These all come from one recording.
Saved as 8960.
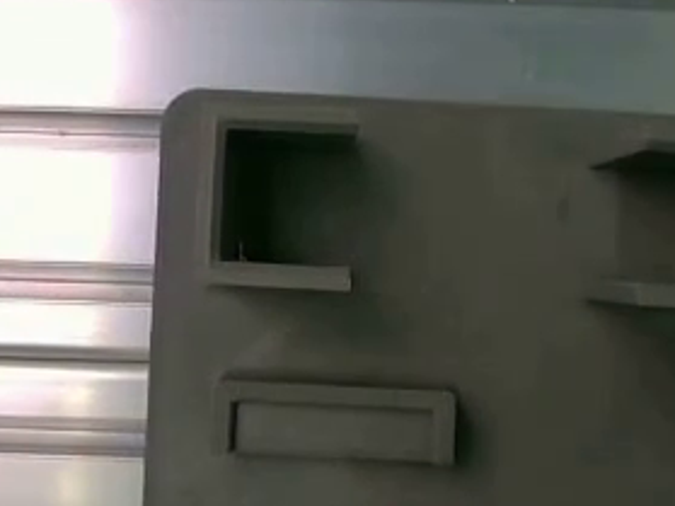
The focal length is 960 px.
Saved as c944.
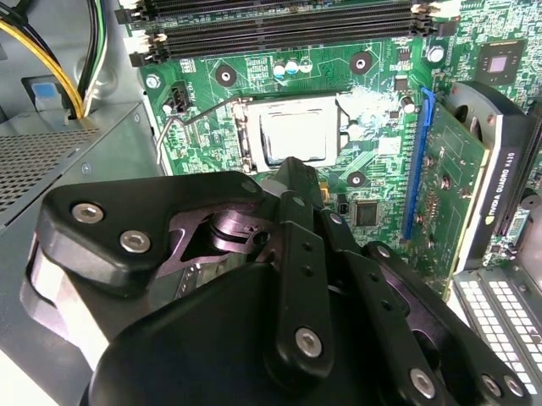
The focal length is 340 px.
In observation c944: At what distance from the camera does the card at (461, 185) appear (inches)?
6.0
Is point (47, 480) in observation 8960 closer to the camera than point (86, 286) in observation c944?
No
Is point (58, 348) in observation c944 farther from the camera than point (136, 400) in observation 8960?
No
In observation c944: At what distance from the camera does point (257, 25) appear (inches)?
6.8
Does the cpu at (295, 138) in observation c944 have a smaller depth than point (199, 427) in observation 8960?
Yes
